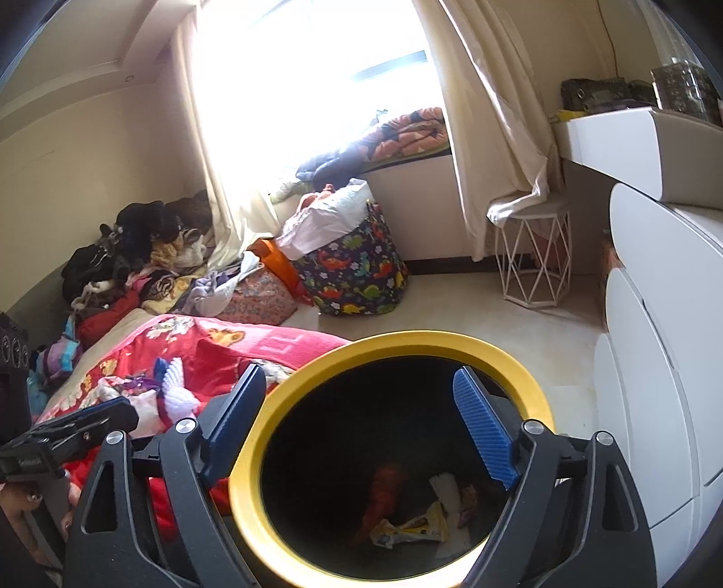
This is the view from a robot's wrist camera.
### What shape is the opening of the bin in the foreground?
The bin's opening is round.

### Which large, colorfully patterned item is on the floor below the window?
A stuffed, dark patterned bag

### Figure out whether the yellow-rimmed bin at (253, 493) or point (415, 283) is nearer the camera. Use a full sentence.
Measured from the camera, the closer of point (415, 283) and the yellow-rimmed bin at (253, 493) is the yellow-rimmed bin at (253, 493).

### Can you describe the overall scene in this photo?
This is a cluttered bedroom with a bright window and piles of clothes and fabric along the left side. A bed with a red patterned cover is on the left, and white furniture stands on the right. In the foreground, a gripper's two jaws are over a dark bin with some litter inside.

